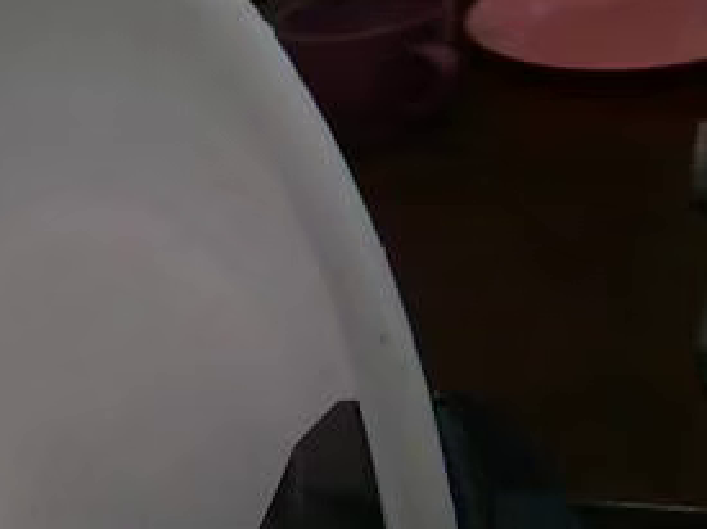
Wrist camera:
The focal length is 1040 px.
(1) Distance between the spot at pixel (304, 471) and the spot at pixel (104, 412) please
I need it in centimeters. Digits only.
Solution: 4.8
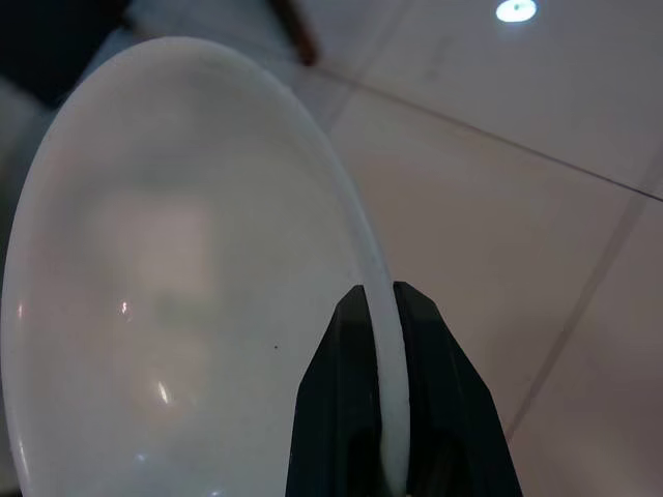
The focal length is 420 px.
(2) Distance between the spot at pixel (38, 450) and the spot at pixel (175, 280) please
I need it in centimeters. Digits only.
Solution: 8.1
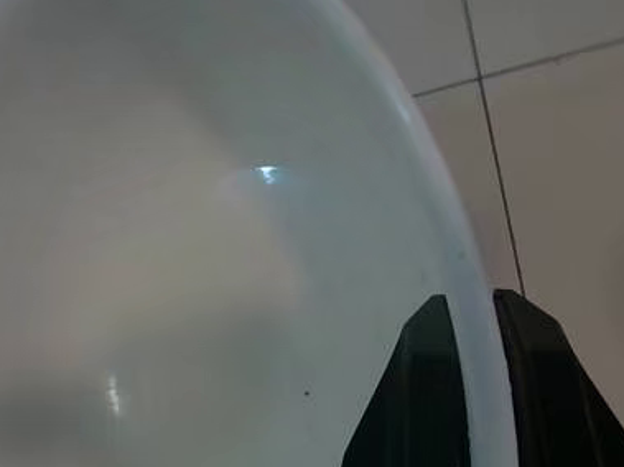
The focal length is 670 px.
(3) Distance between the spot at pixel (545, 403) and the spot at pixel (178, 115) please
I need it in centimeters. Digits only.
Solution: 9.4
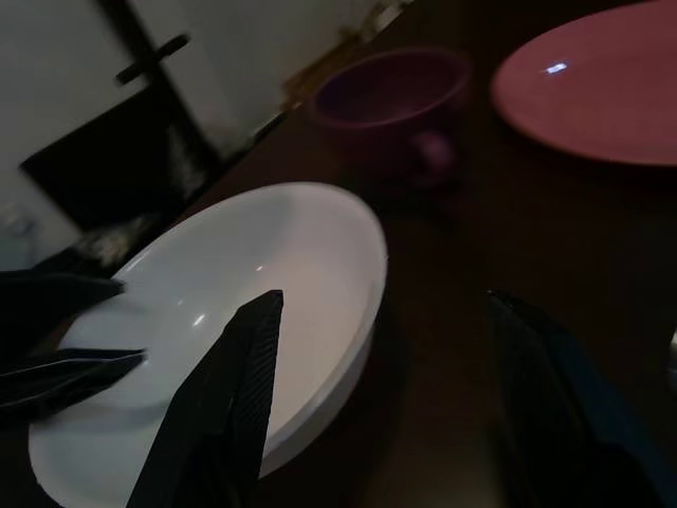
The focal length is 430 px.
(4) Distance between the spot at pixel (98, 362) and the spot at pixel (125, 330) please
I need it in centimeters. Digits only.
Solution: 4.0
